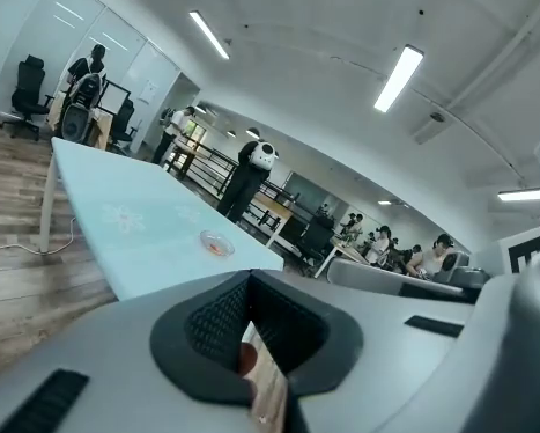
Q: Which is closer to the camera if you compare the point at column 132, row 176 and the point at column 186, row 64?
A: The point at column 132, row 176 is in front.
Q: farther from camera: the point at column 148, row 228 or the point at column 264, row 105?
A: The point at column 264, row 105, by depth.
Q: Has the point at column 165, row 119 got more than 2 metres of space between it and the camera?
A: Yes
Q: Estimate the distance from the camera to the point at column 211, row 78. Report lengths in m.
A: It's roughly 3.60 metres from the lens.
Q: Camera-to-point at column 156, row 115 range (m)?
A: Maybe 3.08 metres.
